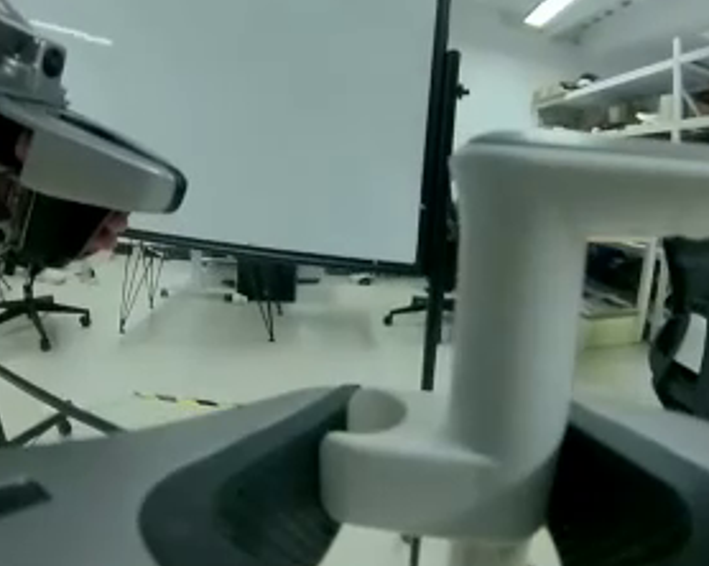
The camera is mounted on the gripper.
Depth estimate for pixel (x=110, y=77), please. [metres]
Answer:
roughly 0.612 metres
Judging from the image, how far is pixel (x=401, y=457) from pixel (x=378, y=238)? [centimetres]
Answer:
roughly 48.7 centimetres
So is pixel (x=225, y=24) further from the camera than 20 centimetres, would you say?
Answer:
yep
